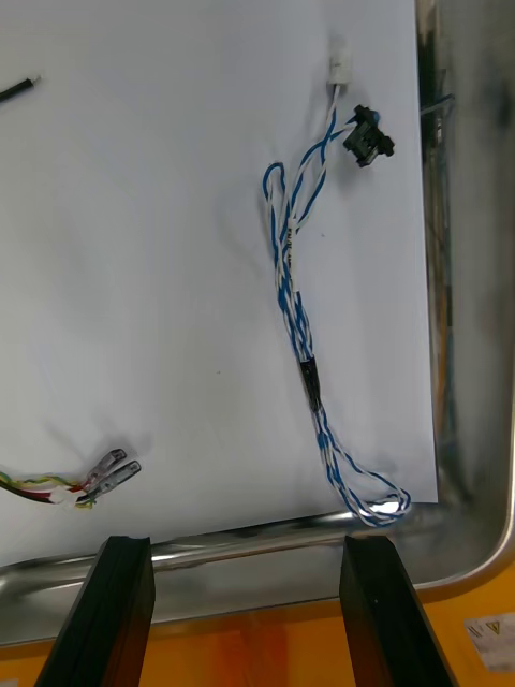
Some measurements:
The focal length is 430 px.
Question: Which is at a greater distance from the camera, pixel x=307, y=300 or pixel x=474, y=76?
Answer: pixel x=307, y=300

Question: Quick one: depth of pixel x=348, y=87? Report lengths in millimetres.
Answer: about 117 millimetres

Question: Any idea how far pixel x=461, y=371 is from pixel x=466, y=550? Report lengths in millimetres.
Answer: about 69 millimetres

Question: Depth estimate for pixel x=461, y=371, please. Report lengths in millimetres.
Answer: about 148 millimetres

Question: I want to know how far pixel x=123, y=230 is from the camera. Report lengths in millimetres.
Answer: about 132 millimetres

